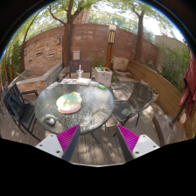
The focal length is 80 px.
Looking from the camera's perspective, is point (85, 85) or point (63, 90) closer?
point (63, 90)

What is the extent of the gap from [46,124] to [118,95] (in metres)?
1.963

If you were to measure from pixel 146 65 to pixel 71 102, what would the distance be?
366.7 centimetres

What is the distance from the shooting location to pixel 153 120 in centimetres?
137.5

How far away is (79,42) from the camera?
2.776 metres

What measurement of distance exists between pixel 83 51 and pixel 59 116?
11.534 ft

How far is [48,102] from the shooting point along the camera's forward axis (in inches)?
22.91

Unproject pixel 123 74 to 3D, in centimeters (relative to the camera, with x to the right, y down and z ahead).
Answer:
(120.8, -108.1, 335.8)

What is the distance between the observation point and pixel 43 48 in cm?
228.4

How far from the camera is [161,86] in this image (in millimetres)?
1808

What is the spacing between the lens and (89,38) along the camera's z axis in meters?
2.744

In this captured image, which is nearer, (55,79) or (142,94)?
(142,94)

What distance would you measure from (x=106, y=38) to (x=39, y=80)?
3330 mm

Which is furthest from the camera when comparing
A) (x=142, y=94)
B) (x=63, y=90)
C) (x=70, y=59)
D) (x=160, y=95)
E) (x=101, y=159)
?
(x=70, y=59)

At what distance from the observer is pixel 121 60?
3489 mm

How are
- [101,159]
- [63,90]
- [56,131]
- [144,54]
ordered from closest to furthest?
[56,131]
[63,90]
[101,159]
[144,54]

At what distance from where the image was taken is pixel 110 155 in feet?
2.817

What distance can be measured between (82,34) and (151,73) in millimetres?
3379

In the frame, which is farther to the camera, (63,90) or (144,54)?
(144,54)

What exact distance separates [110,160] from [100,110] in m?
0.830

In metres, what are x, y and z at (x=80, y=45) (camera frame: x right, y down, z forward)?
(-0.802, -2.457, 2.880)

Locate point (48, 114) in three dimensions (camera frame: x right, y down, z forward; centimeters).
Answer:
(-38.1, 12.6, 48.8)

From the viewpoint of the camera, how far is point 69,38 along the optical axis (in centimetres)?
248.5
